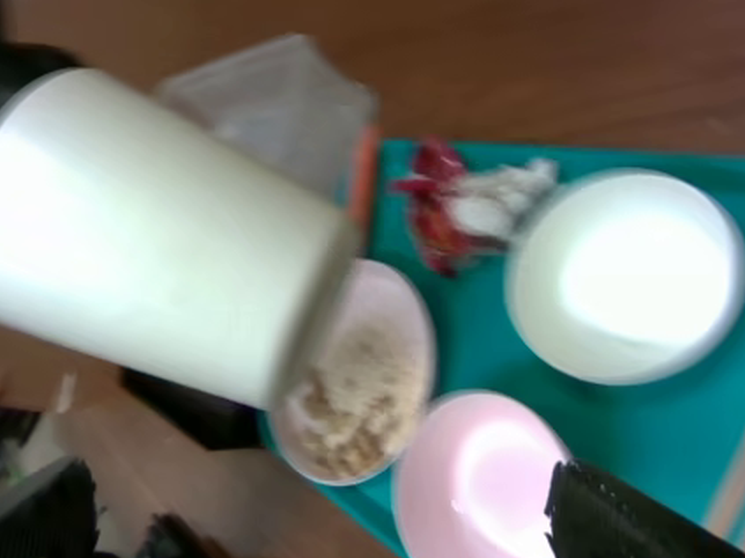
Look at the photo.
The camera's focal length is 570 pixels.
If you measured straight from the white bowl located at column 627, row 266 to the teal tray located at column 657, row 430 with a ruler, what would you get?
approx. 9.5 cm
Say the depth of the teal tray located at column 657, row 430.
approx. 31.6 cm
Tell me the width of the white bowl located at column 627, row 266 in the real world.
approx. 11.9 cm
